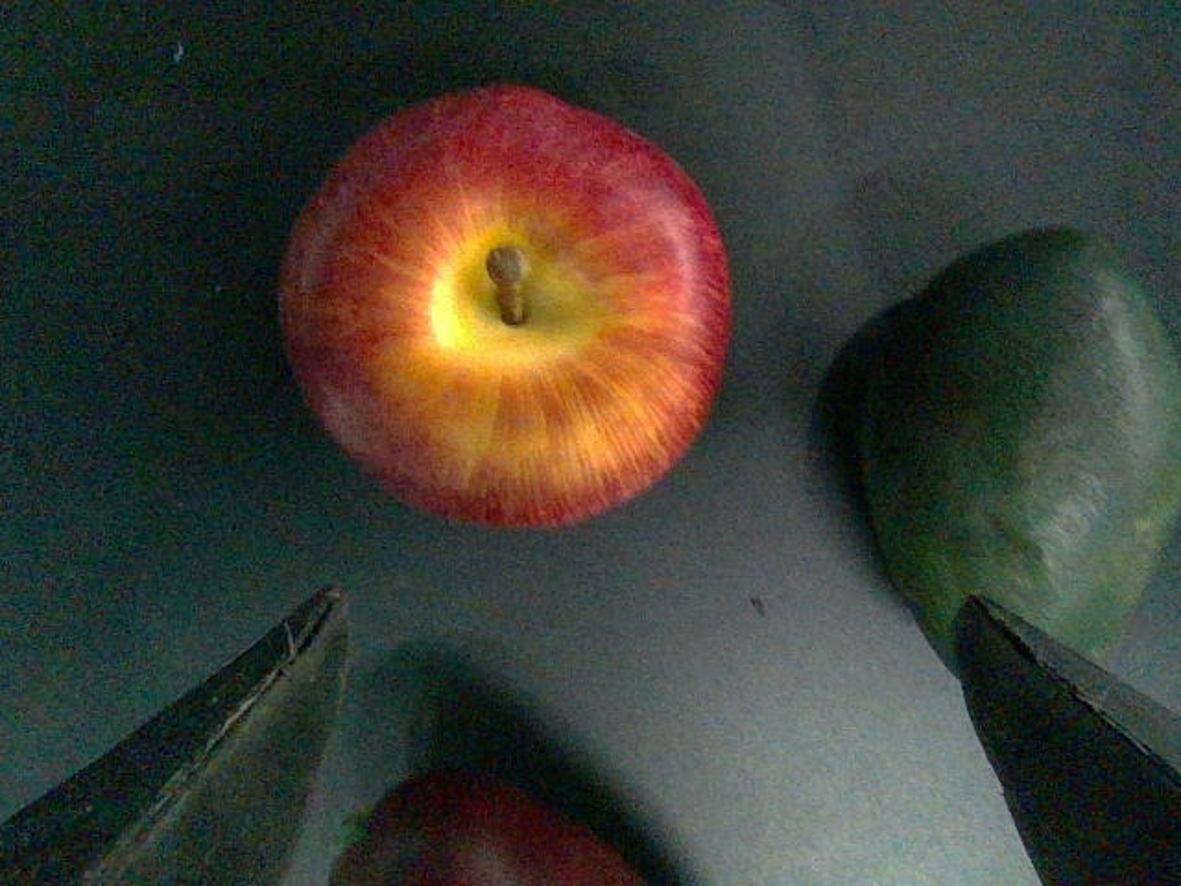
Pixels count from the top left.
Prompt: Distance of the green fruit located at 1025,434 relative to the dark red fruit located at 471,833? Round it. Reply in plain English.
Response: approx 0.13 m

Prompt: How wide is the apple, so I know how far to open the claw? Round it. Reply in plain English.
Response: 0.08 m

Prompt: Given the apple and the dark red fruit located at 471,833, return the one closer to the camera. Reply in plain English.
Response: the apple

